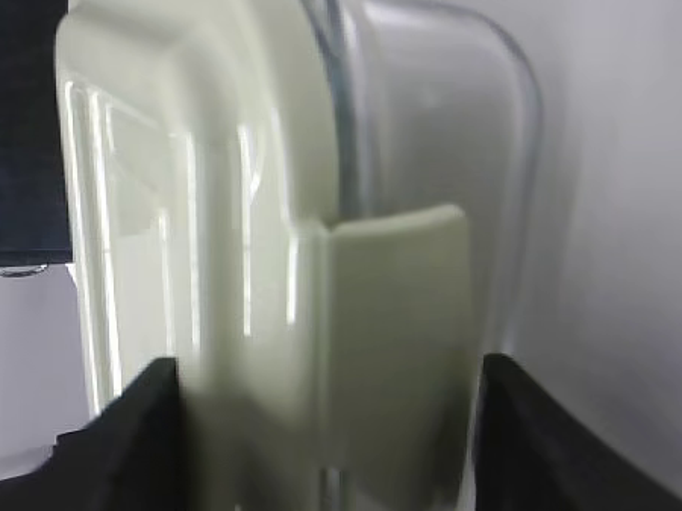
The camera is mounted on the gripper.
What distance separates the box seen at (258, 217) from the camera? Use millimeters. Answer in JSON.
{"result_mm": 87}
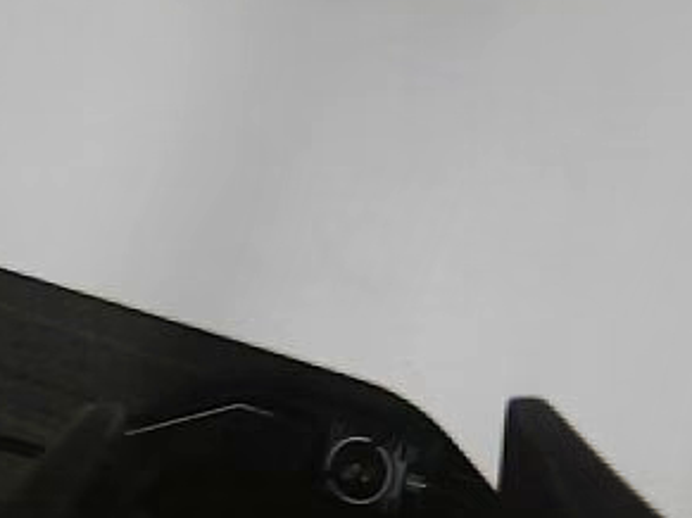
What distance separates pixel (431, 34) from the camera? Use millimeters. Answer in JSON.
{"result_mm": 315}
